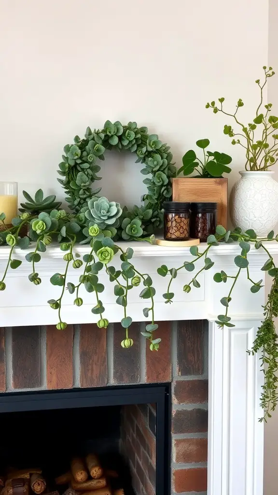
Input: Which of the two, the wooden round tray or the green branching plant located at column 254, row 130, is bigger when measured along its longest axis?
Output: the green branching plant
Input: Grasp planning: width of the glass jar with black lid located at column 202, row 220?
Output: Just about 0.2 feet.
Input: For my lab report, what is the width of the succulent wreath?
Output: Best guess: 1.0 feet.
Input: Check the length of the wooden box planter.
Output: It measures roughly 0.5 feet.
